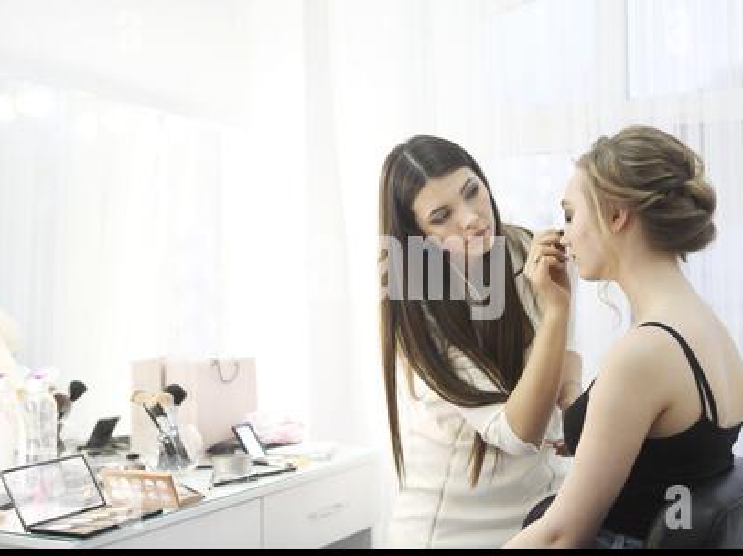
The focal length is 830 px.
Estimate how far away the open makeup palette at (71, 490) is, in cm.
166.8
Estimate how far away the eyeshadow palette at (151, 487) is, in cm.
173.1
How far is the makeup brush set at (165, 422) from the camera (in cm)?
203.9
